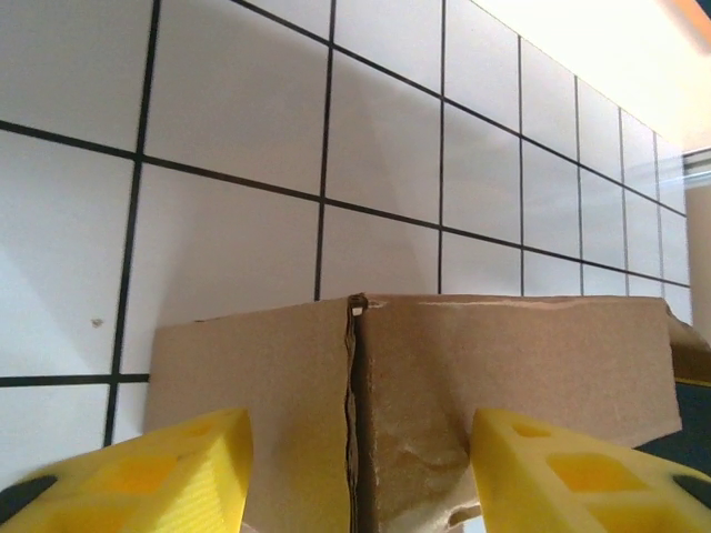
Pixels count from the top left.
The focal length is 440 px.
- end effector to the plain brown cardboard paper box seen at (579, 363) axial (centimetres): 2.8
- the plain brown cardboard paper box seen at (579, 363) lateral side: right
